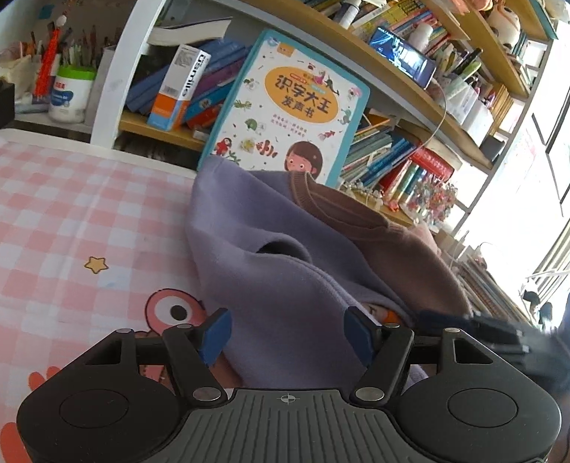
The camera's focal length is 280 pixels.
> Who's closer to the camera, the spot at (514, 193) or the brownish ribbed collar seen at (337, 208)?
the brownish ribbed collar seen at (337, 208)
> From where this photo was taken, how far away is the pink checked tablecloth seen at (65, 212)? A rough figure will do.
approx. 209 millimeters
> Compare the depth of the spot at (199, 375) and the spot at (513, 237). Which is farther?
the spot at (513, 237)
> Say how far the spot at (513, 237) is from the pink checked tablecloth seen at (65, 212). A rough figure will do.
approx. 2222 millimeters
> I'm trying to figure out if the spot at (467, 291) or the spot at (230, 379) is closer to the camera. Which?
the spot at (230, 379)
> I need to know: is the spot at (509, 142) over 1100 millimeters from the camera?
no
